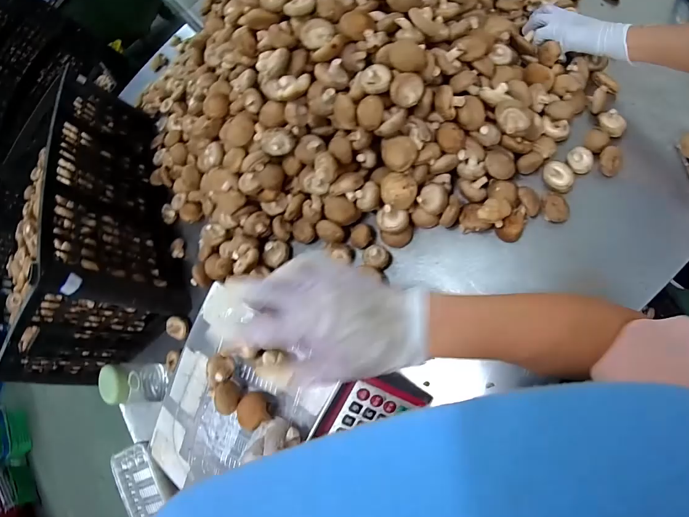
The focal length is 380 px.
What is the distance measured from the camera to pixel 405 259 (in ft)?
1.623

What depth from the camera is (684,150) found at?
1.132 feet

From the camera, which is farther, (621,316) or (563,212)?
(563,212)

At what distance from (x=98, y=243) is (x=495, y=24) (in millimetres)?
646

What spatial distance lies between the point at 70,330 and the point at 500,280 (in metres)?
0.663

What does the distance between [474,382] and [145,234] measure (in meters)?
0.604

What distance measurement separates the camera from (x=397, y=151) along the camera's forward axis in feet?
1.423

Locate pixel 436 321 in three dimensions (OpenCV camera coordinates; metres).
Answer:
(0.073, 0.049, 0.290)

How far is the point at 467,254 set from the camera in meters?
0.459

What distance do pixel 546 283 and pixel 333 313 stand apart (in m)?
0.287

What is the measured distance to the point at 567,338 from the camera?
263mm

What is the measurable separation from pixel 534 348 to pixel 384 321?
0.406 ft

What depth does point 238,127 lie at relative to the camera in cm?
49.1

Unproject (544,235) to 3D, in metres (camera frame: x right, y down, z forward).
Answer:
(0.248, -0.033, 0.426)

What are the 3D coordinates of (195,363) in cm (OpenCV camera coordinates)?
(-19.8, 13.1, 45.5)

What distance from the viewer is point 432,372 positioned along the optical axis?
49.0 cm

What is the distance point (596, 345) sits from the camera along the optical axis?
0.261 meters

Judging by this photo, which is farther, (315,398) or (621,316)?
(315,398)

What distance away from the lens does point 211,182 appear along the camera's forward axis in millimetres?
575

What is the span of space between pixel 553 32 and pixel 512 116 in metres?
0.195
